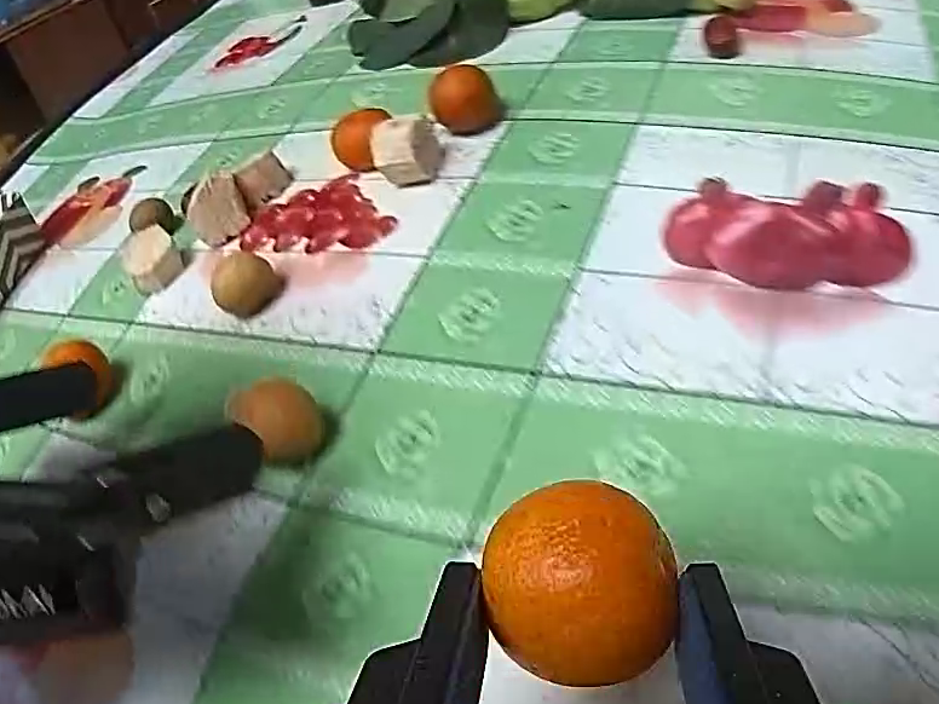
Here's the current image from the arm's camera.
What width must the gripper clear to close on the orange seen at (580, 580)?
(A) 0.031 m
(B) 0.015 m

(A)

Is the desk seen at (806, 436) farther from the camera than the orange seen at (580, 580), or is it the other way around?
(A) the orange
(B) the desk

(B)

